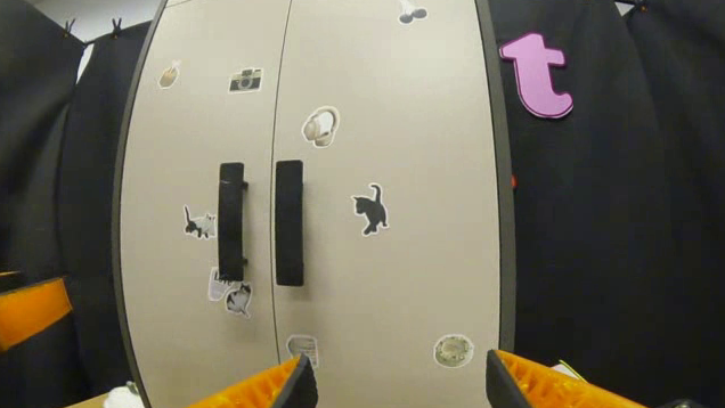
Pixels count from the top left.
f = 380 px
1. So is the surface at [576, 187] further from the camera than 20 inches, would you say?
yes
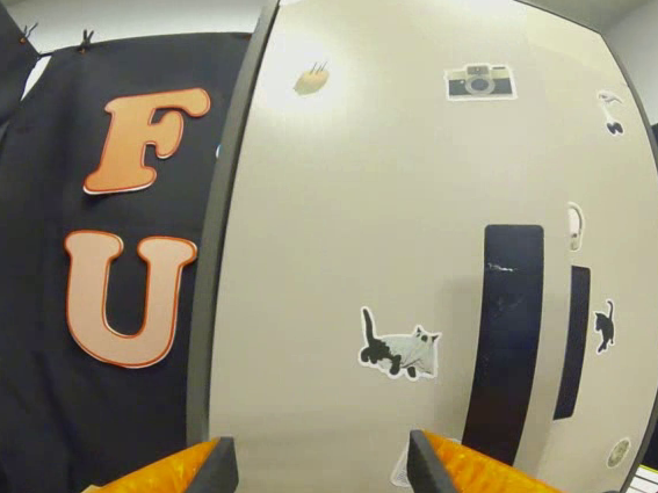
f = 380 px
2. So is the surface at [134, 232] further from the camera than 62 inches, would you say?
no
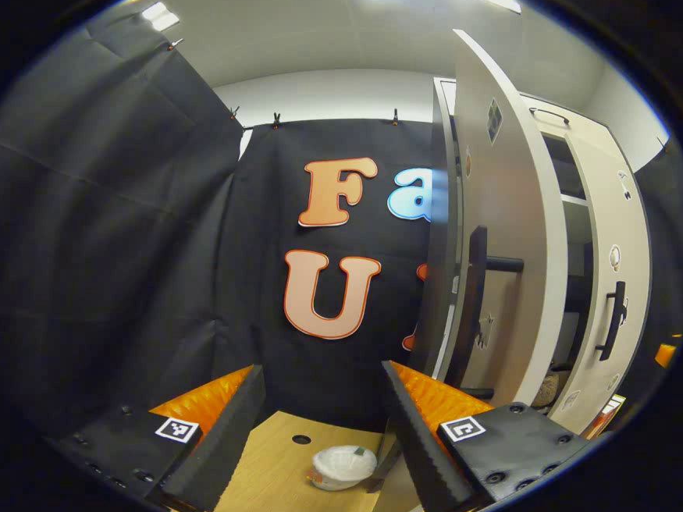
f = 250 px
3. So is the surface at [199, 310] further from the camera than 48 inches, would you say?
no
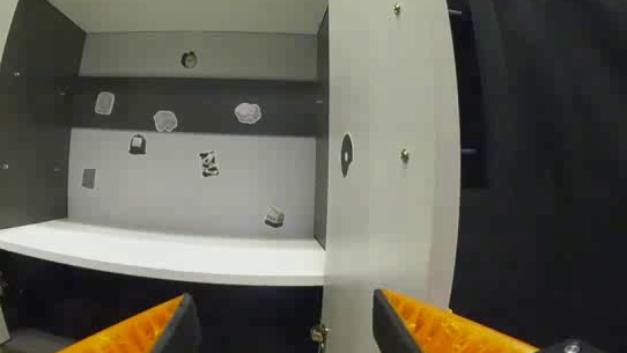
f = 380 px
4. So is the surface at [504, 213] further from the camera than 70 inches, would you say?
no
